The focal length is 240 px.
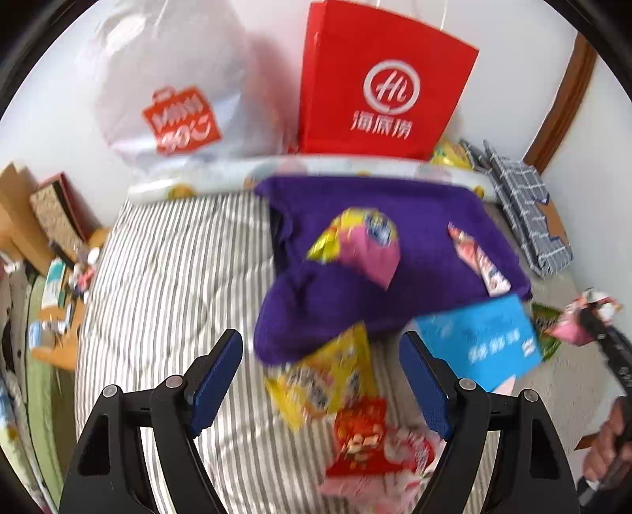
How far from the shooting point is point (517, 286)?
25.0 centimetres

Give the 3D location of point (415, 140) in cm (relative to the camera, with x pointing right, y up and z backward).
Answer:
(15.5, 20.9, -33.6)

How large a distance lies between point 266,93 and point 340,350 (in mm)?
319

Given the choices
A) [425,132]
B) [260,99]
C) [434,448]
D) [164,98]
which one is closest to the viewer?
[434,448]

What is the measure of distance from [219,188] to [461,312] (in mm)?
308

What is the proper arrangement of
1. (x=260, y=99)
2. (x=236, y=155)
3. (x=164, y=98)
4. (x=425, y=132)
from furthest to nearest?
(x=425, y=132) > (x=236, y=155) > (x=260, y=99) > (x=164, y=98)

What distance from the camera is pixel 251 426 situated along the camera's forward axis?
165 mm

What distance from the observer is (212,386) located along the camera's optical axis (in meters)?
0.074

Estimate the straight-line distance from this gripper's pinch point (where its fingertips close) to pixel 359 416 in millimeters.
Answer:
90

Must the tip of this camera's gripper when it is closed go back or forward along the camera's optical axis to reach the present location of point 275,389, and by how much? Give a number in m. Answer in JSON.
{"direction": "forward", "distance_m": 0.043}

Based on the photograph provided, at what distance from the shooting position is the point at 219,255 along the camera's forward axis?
25.5 cm

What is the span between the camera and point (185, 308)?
21.3 cm

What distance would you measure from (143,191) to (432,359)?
362 mm

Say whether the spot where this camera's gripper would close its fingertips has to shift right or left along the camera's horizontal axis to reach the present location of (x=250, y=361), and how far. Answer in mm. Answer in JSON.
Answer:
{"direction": "left", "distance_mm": 61}

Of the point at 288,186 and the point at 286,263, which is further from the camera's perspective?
the point at 288,186

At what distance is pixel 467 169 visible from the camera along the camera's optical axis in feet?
1.333

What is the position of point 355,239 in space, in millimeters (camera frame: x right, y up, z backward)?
(29, 25, -201)

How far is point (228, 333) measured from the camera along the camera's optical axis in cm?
10.1

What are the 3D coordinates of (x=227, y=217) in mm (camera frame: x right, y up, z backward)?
(-116, 65, -287)

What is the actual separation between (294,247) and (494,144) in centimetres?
61.6

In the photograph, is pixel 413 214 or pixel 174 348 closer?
pixel 174 348

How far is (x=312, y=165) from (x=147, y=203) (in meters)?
0.239

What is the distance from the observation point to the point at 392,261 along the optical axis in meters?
0.209

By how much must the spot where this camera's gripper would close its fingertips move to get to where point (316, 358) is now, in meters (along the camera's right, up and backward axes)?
(-0.002, -0.029, -0.035)

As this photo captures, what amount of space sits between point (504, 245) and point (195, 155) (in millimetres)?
453

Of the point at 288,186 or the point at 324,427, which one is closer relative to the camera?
the point at 324,427

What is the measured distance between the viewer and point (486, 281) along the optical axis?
261mm
